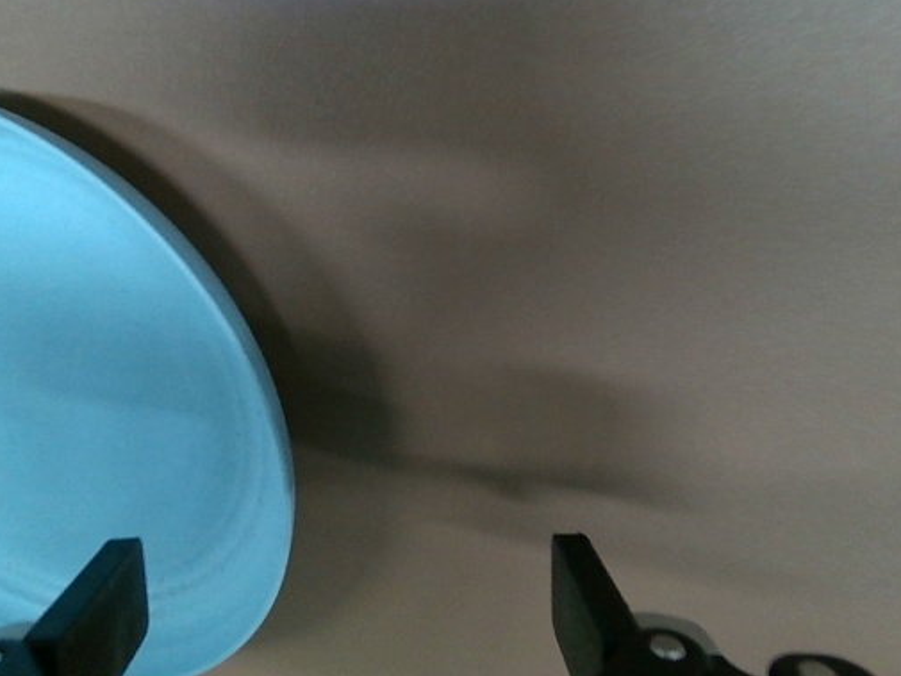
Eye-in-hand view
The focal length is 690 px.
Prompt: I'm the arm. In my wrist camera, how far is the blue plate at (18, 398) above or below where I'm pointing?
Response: up 19mm

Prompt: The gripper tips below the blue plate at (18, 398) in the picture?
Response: yes

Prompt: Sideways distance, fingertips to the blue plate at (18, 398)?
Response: left 111mm

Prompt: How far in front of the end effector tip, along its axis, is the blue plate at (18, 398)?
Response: 61mm

